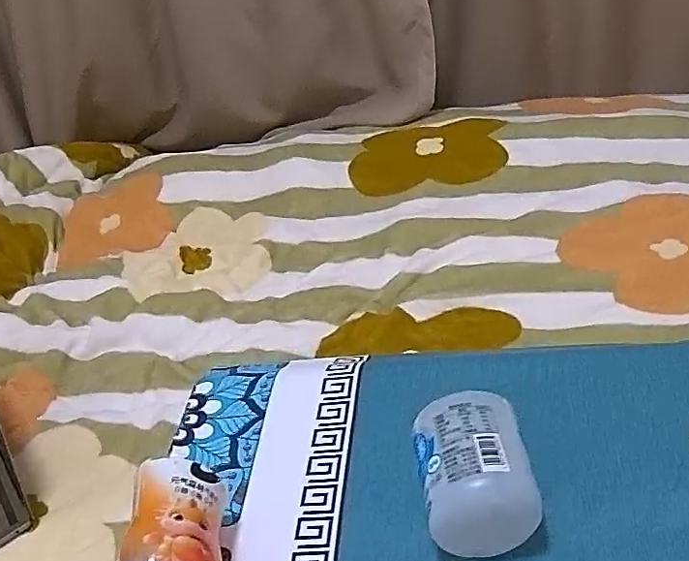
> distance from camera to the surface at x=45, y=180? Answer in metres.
1.443 metres.
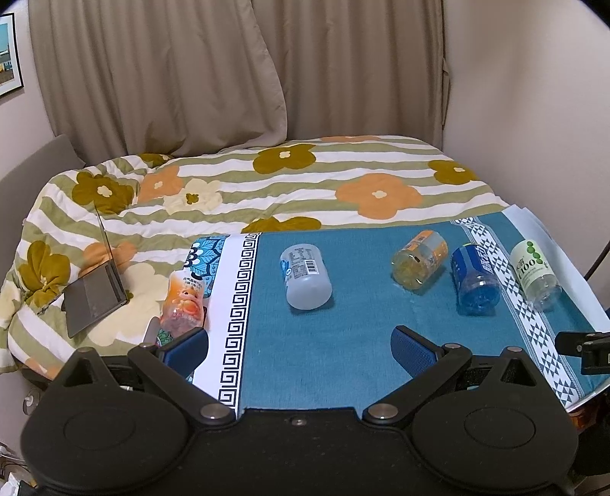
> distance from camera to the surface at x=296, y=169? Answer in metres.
1.056 metres.
